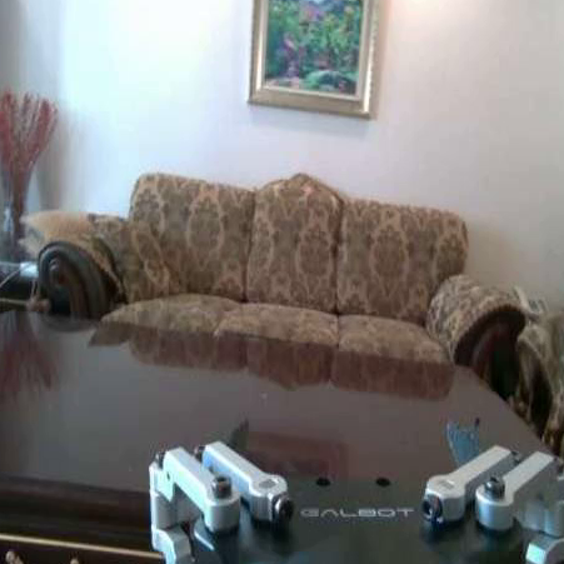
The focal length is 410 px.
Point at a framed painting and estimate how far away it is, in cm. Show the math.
Pixel: (312, 35)
Endpoints: (253, 48), (373, 54)
Size in pixels = √((373 − 253)² + (54 − 48)²) = 120 px
Physical size ≈ 77.9 cm
Distance from the camera = focal length × physical size ÷ size in pixels = 410 × 77.9 ÷ 120 = 266.2 cm
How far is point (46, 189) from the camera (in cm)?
279.0
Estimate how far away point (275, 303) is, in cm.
241.8
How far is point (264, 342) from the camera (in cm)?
149.5
